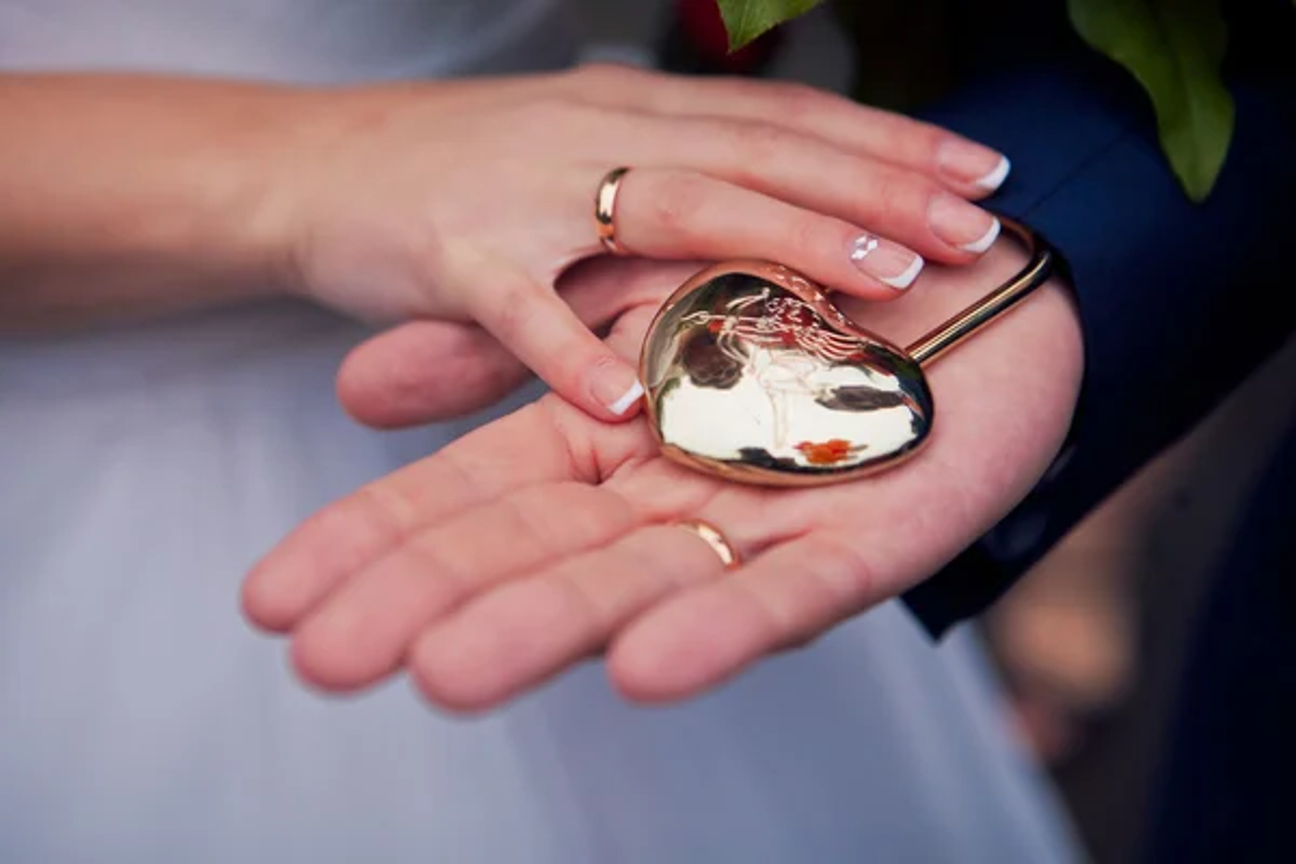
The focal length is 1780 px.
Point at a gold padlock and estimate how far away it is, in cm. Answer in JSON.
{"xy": [795, 374], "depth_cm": 35.0}
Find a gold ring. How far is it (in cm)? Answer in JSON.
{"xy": [608, 210], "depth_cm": 37.5}
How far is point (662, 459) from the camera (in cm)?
35.1
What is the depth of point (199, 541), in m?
0.408
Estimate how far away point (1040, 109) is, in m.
0.398
